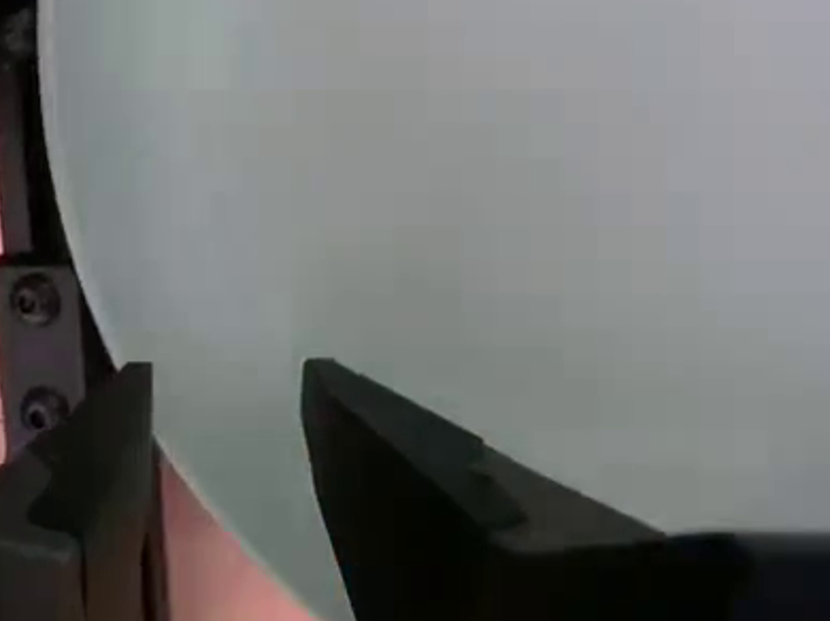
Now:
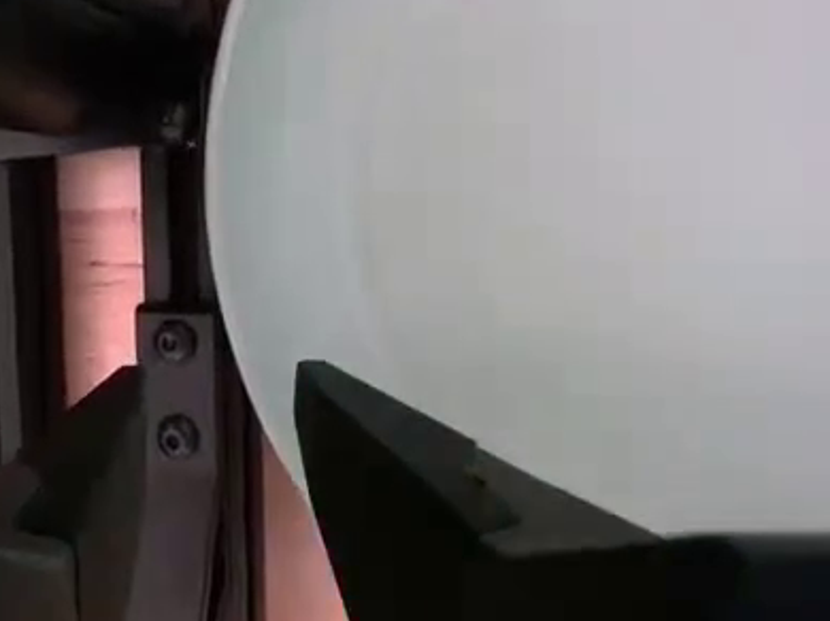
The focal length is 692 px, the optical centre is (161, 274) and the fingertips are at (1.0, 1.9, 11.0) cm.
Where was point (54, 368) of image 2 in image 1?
out of view
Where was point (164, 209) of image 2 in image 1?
[19, 141]
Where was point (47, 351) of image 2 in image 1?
out of view
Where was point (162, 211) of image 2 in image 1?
[17, 144]
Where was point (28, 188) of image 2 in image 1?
out of view
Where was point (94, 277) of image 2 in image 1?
out of view
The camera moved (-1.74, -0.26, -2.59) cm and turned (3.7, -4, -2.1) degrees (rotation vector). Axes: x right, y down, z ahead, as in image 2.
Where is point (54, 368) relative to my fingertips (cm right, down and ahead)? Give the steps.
Same point in image 1: out of view, so can't triangulate
Depth: about 18.7 cm
Right of the camera = (x - centre x) * depth / focal length = (54 - 161) * 18.7 / 692 = -2.9 cm
Down from the camera = (y - centre y) * depth / focal length = (368 - 274) * 18.7 / 692 = 2.5 cm
Offset = (right, down, depth) - fingertips = (-2.9, 2.5, 18.7) - (1.0, 1.9, 11.0) = (-3.9, 0.6, 7.7) cm
Would closing now pinch that exact spot? no
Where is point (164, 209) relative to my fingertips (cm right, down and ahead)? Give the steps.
Same point in image 1: (19, 141)
Lens distortion: small
With the camera's turn undone = (19, 141) rotated by (-3.7, 4, 2.1) degrees = (74, 184)
Disparity in x = 74 - 164 = -90 px
Pixels from centre = 74 - 161 = -87 px
Depth = (focal length * move right - pixels from centre * move ahead) / disparity = (692 * (-1.74) - (-87) * (-2.59)) / (-90) = (-1204.08 - 225.33) / (-90) = -1429.41 / (-90) = 15.9 cm
Right of the camera = (x - centre x) * depth / focal length = (164 - 161) * 15.9 / 692 = 0.1 cm
Down from the camera = (y - centre y) * depth / focal length = (209 - 274) * 15.9 / 692 = -1.5 cm
Offset = (right, down, depth) - fingertips = (0.1, -1.5, 15.9) - (1.0, 1.9, 11.0) = (-0.9, -3.4, 4.9) cm
Would closing now pinch that exact spot? no
